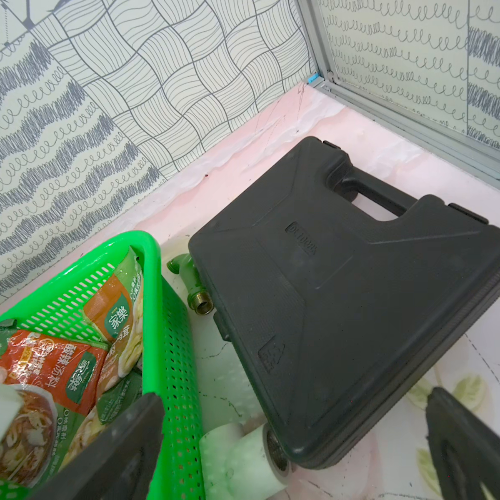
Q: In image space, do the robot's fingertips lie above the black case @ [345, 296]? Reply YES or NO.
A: NO.
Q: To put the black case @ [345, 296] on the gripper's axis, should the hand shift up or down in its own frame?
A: To aim directly at the black case @ [345, 296], the end effector must shift, in its own frame, down.
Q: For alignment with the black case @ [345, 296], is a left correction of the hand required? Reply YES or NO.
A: NO
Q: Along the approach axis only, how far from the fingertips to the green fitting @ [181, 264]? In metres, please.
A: The green fitting @ [181, 264] is 0.25 metres ahead.
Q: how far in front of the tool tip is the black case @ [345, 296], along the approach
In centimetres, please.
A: Something like 10 centimetres.
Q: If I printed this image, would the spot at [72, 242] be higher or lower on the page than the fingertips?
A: The spot at [72, 242] is higher in the image.
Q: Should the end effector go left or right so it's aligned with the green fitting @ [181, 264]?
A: Left, I think.
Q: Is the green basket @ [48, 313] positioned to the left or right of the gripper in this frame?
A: From what I can see, left.
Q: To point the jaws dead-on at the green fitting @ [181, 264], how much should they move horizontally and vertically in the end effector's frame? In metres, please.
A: It's 0.14 metres to the left and 0.09 metres down in the gripper's frame.
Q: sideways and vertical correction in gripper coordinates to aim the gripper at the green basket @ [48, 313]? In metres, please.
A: Aligning the claw with the green basket @ [48, 313] in the end effector's frame takes 0.27 metres to the left and 0.12 metres down.
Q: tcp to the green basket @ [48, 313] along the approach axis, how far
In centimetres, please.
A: That'd be 18 centimetres.
